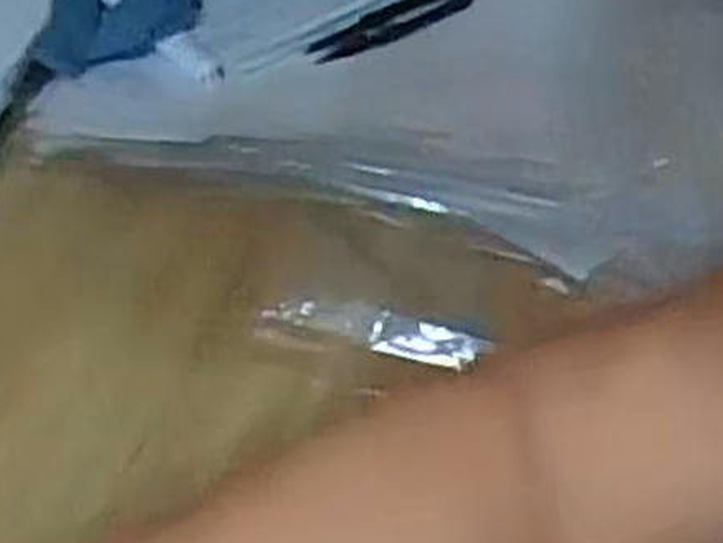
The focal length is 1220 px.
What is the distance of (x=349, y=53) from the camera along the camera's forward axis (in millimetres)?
643

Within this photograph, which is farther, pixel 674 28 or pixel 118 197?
pixel 674 28

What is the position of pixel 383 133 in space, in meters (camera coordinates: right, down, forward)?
(0.010, -0.066, 0.577)

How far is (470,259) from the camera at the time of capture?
1.805 ft

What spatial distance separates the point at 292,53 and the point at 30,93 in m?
0.13

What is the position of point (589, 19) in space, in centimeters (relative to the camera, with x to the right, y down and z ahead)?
(12.8, -14.1, 67.8)

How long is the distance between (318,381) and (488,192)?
120mm

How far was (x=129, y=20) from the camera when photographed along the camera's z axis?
64.2cm

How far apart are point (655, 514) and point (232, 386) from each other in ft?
0.72

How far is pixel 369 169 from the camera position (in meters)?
0.56

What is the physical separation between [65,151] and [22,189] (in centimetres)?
2.7

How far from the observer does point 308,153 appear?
565 millimetres

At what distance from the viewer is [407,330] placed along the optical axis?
0.52 meters

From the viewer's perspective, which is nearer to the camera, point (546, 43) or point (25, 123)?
point (25, 123)

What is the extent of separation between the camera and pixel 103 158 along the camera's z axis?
1.910 feet

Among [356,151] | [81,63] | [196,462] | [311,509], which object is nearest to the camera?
[311,509]

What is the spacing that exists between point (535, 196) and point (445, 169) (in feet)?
0.14

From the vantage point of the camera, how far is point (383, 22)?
0.65 metres

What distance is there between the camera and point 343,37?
0.65m

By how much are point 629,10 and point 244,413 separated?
0.34 m

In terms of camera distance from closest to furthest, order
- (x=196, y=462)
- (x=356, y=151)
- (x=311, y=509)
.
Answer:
(x=311, y=509) < (x=196, y=462) < (x=356, y=151)

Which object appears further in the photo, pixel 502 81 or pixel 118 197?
pixel 502 81

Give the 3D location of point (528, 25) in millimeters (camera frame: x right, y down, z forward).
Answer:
(93, -136, 672)
